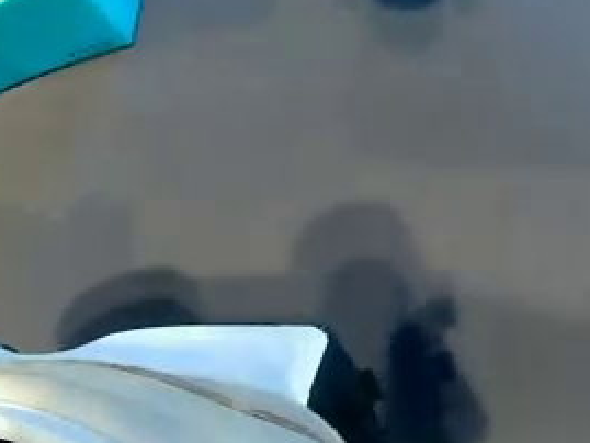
Operator: i need the depth for the spot at column 248, row 224
Answer in inches. Just the number.
Robot: 15.1
Operator: Where along the depth axis is the spot at column 566, row 202, counting from the camera? Answer in inches. Just the number.
Robot: 13.6
Operator: camera to the spot at column 330, row 360 distance pls
Answer in inches. Just the number.
Robot: 4.5
Operator: How far is the spot at column 42, row 73 from where the picture was taken? Answer in inches. Just the number.
Robot: 17.6
Operator: How far back from the lens is the spot at column 270, row 119? Answer in inches. Just the number.
Robot: 15.6
